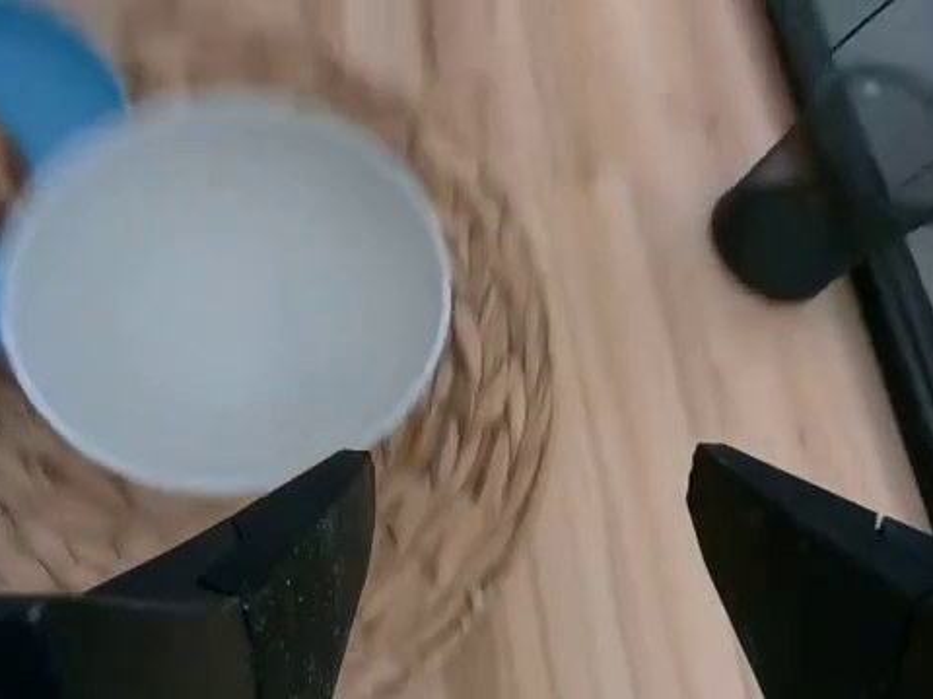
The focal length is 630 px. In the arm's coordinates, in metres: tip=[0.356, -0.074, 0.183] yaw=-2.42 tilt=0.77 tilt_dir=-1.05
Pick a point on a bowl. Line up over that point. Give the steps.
Bowl: pixel (224, 292)
Where the gripper would land: (426, 554)
Gap right in the image ≈ -0.091 m
Gap up in the image ≈ 0.096 m
Image right, in the arm's axes = (cos(yaw), sin(yaw)) = (cos(-2.42), sin(-2.42)) = (-0.751, -0.661)
Image up, in the arm's axes = (-sin(yaw), cos(yaw)) = (0.661, -0.751)
Move = gap right * image right + gap up * image up = -0.091 * (-0.751, -0.661) + 0.096 * (0.661, -0.751) = (0.132, -0.012) m
Goal = tip + move = (0.356, -0.074) + (0.132, -0.012) = (0.488, -0.086) m
Distance to move = sqrt(0.132^2 + (-0.012)^2) = 0.133 m
Lined up to begin with (within 0.02 m)? 0.133 >= 0.02, so no
